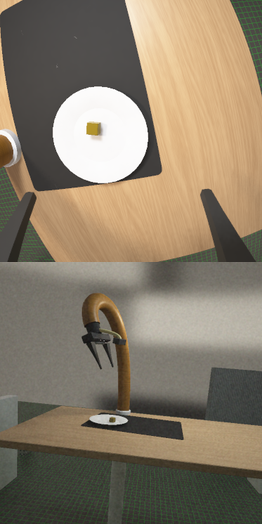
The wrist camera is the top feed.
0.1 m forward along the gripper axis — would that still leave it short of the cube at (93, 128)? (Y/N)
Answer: Y
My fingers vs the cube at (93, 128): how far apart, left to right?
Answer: 5 cm left
